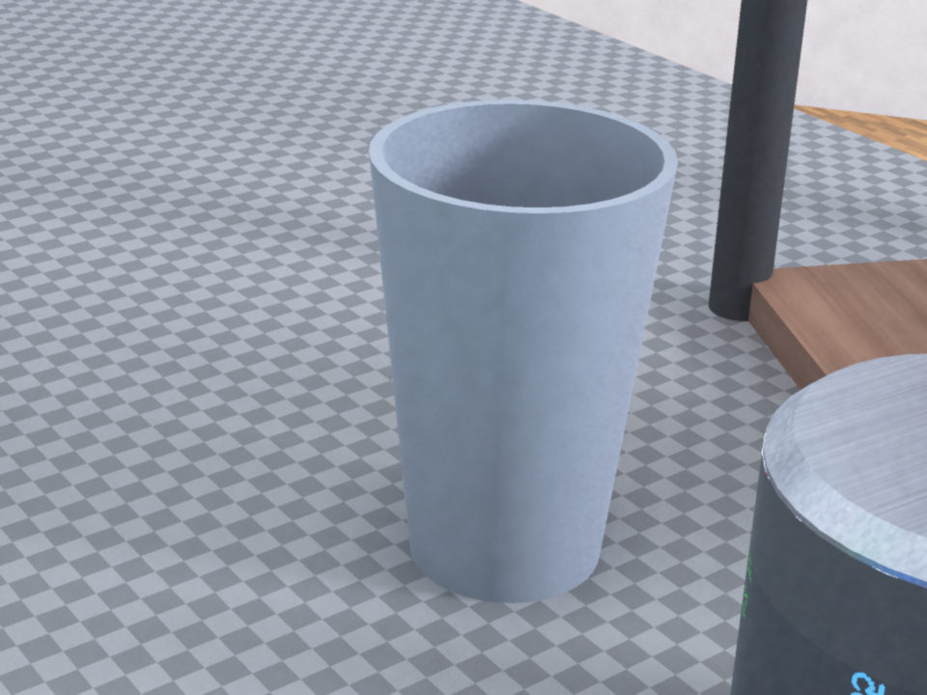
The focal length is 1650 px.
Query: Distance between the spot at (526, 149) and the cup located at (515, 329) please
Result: About 6.6 centimeters.
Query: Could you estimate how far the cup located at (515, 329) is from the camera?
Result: About 36.3 centimeters.
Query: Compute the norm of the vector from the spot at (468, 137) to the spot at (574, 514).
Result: About 9.6 centimeters.
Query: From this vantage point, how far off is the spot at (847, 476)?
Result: About 23.5 centimeters.
